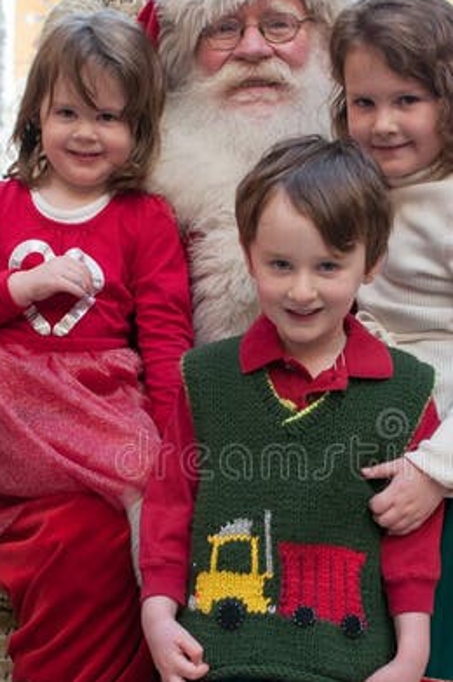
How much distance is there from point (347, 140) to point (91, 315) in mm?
506

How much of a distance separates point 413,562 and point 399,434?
7.1 inches

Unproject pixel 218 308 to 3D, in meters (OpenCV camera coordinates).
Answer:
(-0.01, -0.05, 2.19)

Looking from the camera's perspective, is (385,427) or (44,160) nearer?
(385,427)

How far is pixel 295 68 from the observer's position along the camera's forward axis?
235 cm

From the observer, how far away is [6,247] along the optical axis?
2.15 m

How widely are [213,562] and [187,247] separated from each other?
69 centimetres

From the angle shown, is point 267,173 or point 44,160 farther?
point 44,160

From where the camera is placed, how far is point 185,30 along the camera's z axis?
2.36 metres

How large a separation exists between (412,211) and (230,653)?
2.36ft

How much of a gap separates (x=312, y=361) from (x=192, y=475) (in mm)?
237

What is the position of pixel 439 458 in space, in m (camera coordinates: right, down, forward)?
(0.30, 0.16, 1.78)

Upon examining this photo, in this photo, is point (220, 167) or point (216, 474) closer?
point (216, 474)

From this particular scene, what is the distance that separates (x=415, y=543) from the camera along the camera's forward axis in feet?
5.89

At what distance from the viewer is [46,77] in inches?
84.2

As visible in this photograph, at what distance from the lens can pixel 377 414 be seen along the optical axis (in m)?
1.80

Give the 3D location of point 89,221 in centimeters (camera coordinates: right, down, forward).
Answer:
(-22, -19, 216)

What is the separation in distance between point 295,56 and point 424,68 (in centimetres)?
46

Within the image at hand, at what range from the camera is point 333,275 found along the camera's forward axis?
175 cm

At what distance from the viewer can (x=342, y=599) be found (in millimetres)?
1738

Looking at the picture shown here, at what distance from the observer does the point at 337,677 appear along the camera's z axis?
1.69 m
